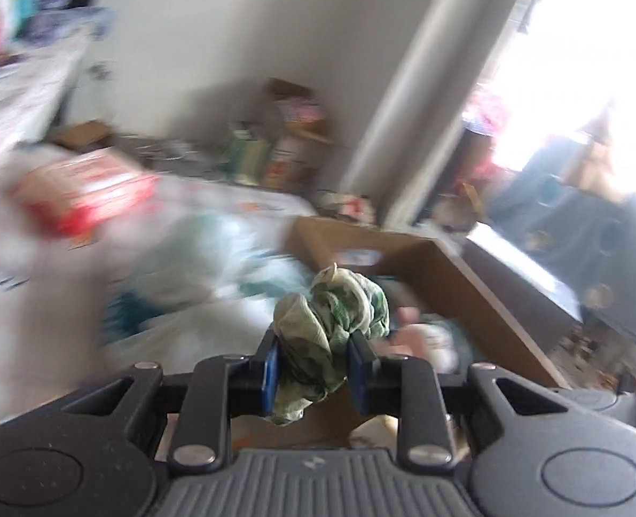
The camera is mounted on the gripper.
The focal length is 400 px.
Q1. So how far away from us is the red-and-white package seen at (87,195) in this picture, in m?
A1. 0.441 meters

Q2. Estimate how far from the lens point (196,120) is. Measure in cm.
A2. 194.2 centimeters

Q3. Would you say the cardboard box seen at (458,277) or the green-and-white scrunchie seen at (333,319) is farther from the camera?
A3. The cardboard box

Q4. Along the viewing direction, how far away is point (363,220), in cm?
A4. 186.9 centimeters

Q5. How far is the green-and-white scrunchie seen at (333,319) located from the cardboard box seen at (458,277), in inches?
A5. 20.2 inches

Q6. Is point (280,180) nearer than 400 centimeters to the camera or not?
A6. Yes

